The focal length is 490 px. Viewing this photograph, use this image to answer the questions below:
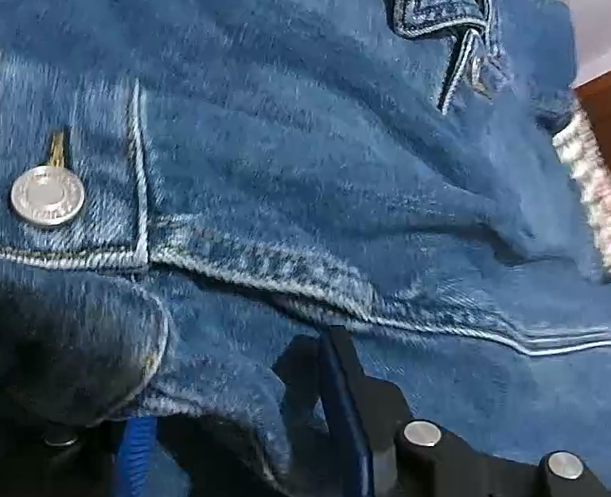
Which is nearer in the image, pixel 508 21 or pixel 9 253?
pixel 9 253

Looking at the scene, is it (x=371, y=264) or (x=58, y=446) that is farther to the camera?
(x=371, y=264)

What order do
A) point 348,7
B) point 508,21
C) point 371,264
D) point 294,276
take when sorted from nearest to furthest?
point 294,276 → point 371,264 → point 348,7 → point 508,21

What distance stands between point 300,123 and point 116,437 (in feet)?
0.317

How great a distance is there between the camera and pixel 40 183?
0.091m

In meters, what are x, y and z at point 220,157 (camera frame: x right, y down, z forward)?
(-0.021, -0.023, 0.120)

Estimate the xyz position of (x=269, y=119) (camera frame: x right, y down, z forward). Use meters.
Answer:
(-0.010, -0.036, 0.132)

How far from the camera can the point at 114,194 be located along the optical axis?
0.101 m

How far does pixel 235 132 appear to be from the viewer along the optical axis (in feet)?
0.408

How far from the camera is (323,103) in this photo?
0.146 meters

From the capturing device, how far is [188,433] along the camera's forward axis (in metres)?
0.103

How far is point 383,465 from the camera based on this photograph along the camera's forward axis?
0.251 feet

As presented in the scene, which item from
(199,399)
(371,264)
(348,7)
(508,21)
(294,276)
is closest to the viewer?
(199,399)

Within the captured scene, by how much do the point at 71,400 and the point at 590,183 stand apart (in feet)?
1.579

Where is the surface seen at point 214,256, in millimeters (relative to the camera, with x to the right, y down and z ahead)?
(-21, 2, 110)

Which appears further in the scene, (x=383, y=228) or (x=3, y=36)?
(x=383, y=228)

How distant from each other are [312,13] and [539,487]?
0.525ft

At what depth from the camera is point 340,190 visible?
0.135m

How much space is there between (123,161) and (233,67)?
5.2cm

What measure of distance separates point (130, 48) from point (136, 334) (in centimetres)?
7.8

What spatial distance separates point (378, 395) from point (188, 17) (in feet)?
0.394

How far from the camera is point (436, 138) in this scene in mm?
171

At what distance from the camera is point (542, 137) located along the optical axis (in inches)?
10.56
